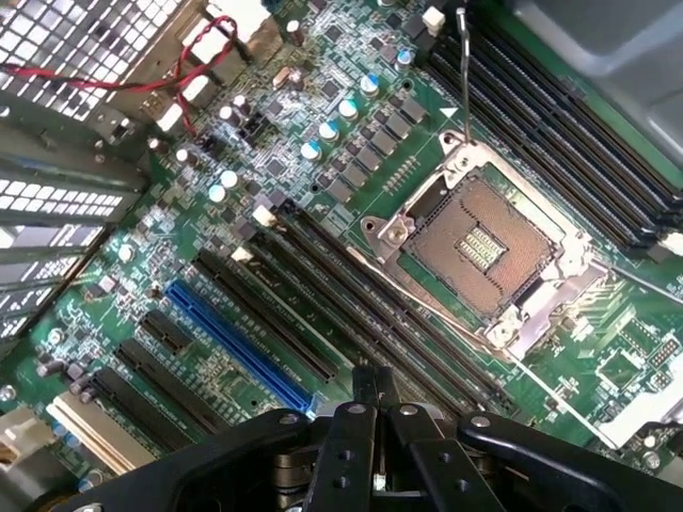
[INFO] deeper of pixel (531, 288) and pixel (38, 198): Pixel (531, 288)
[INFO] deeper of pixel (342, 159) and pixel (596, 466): Pixel (342, 159)
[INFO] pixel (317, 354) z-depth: 20.9 centimeters
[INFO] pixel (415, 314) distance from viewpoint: 20.5 centimeters
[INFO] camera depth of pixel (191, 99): 19.1 centimeters
